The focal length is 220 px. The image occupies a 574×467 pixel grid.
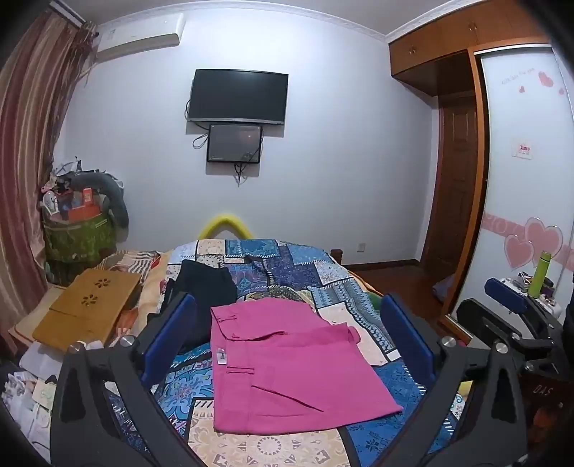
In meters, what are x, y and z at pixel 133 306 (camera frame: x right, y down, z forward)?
(-0.588, 0.287, 0.654)

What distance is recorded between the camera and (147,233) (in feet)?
5.074

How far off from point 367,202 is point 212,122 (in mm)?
1496

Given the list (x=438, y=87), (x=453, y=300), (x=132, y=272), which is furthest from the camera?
(x=438, y=87)

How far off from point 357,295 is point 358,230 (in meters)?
1.402

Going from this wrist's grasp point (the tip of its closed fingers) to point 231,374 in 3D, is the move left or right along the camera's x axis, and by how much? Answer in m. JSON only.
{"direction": "left", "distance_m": 0.090}

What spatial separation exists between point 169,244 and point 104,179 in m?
0.761

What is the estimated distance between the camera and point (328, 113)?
162.8cm

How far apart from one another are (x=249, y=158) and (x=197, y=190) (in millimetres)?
466

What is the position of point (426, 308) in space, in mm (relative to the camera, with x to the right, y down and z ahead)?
(1167, 641, 1508)

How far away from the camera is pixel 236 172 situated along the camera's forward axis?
160.5cm

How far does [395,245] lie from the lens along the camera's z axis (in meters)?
2.216

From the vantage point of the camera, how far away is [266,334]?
17.30 inches

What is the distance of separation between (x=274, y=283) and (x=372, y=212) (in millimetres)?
1509

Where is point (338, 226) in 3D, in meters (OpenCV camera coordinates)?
(0.459, -0.043, 1.955)

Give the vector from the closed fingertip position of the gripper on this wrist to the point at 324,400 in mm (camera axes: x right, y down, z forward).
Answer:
(54, 216, 125)

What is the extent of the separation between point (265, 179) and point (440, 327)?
1757 mm

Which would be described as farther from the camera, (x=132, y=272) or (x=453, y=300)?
(x=453, y=300)

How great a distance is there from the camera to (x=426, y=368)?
0.200ft

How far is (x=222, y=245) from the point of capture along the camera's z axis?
3.229ft

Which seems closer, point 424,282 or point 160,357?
point 160,357

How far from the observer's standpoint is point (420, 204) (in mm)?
2148

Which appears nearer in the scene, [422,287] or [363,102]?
[363,102]

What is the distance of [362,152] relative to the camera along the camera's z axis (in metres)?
1.803

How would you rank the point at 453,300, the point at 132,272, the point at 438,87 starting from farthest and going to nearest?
1. the point at 438,87
2. the point at 453,300
3. the point at 132,272

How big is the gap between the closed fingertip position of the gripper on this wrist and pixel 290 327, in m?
0.407

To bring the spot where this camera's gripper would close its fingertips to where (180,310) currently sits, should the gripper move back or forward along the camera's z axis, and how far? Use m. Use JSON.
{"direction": "back", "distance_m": 0.037}
